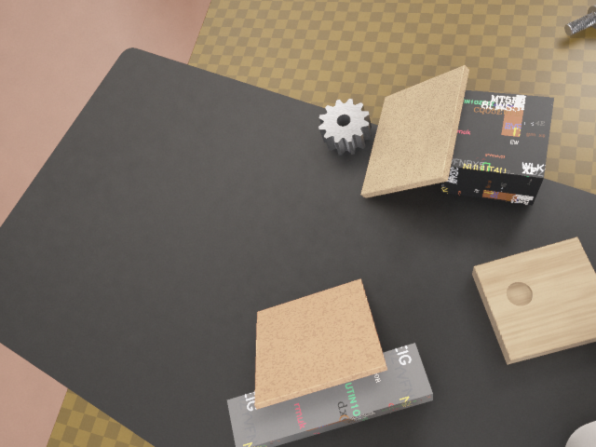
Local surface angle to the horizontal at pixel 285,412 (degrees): 0
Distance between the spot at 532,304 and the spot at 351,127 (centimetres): 18.7
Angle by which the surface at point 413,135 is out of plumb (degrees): 52
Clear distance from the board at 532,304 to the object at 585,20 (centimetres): 17.7
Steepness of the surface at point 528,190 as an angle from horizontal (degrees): 90
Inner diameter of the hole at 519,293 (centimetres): 1.6
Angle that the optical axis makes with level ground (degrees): 64
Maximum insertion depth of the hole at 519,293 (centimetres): 0.4
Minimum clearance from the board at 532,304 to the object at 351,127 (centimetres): 13.3
